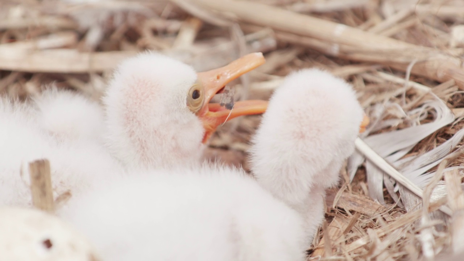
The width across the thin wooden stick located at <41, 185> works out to 7 millimeters.
